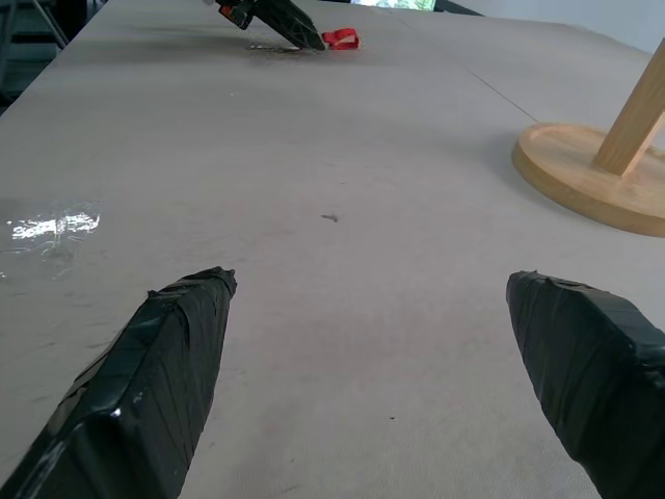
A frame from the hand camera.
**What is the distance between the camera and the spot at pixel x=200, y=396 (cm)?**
It's 8.1 cm away.

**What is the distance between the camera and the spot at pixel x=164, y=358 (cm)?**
It's 6.6 cm away.

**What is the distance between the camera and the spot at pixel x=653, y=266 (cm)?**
It's 21.7 cm away.

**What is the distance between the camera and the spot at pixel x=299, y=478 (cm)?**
It's 11.6 cm away.

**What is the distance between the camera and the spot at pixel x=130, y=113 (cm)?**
It's 27.2 cm away.

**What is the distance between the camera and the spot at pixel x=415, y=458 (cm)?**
It's 12.5 cm away.

